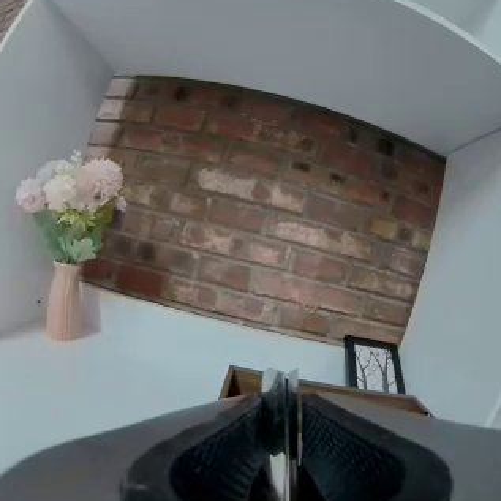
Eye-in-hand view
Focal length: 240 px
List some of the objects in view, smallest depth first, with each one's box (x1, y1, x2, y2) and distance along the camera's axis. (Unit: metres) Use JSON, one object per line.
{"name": "flower bouquet", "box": [16, 152, 126, 340], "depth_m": 0.226}
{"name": "pink vase", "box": [46, 262, 82, 341], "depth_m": 0.303}
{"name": "black picture frame", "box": [345, 335, 406, 395], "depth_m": 0.422}

